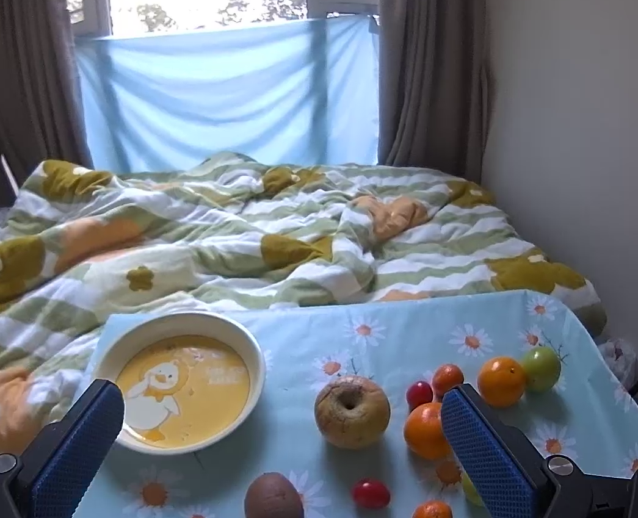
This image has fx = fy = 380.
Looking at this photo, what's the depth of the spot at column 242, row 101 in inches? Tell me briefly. The depth is 58.2 in.
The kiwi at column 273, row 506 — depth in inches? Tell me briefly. It's 10.0 in away.
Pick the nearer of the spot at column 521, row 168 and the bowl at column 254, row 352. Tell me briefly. The bowl at column 254, row 352.
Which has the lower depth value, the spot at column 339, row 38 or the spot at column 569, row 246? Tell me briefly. The nearer one is the spot at column 569, row 246.
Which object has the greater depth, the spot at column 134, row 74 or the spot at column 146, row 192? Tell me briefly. It would be the spot at column 134, row 74.
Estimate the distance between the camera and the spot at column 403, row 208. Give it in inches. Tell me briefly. It's 42.7 in away.
